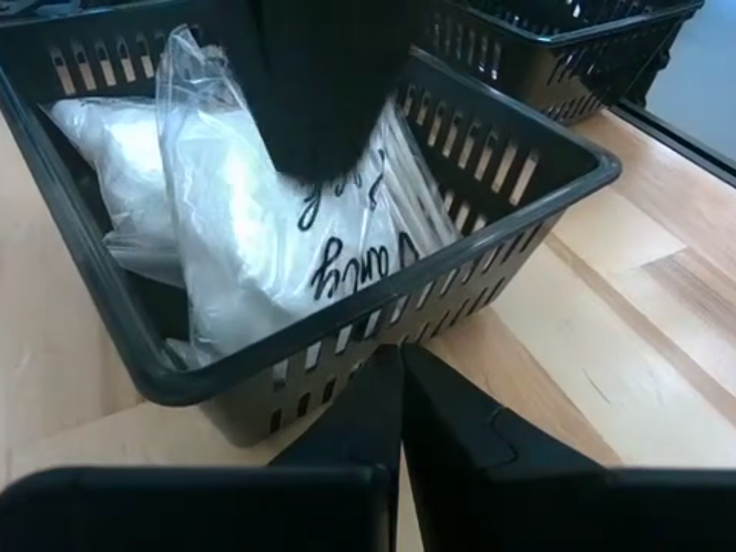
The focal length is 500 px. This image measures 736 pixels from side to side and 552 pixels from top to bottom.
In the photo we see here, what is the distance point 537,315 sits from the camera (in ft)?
0.51

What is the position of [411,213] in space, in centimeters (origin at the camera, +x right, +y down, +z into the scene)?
(1.1, -1.6, 12.9)

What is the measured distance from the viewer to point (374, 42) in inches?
2.81

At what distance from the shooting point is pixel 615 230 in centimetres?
18.9

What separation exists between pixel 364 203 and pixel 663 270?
0.12 m

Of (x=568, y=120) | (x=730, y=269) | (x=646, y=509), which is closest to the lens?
(x=646, y=509)

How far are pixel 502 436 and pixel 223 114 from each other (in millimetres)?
99

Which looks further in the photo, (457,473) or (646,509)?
(457,473)

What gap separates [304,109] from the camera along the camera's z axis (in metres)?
0.07

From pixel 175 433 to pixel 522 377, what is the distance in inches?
3.65

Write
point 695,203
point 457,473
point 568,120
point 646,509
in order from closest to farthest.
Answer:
point 646,509
point 457,473
point 695,203
point 568,120

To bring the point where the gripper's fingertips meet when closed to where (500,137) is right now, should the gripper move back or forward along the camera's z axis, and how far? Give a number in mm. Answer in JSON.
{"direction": "forward", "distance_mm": 31}

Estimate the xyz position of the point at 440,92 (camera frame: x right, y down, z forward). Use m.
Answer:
(0.022, -0.056, 0.152)

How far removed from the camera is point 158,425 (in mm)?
121

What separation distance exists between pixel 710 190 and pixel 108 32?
247mm

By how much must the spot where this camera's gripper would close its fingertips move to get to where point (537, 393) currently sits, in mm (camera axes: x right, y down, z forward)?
(38, 12, 26)

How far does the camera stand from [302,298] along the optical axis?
99 millimetres

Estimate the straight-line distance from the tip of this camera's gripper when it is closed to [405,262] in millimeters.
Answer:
24

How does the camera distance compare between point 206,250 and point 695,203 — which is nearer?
point 206,250

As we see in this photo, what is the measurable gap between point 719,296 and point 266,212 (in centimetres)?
15.5

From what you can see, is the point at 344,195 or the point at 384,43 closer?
the point at 384,43

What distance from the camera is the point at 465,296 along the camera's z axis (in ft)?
0.40

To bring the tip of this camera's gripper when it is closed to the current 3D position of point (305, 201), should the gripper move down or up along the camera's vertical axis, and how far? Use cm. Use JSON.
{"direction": "up", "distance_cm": 3.7}

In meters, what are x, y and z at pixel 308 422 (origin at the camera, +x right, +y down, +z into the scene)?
(-0.014, 0.035, 0.119)

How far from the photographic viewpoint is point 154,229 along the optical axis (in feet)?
0.38

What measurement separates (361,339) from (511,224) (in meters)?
0.04

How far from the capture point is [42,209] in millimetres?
174
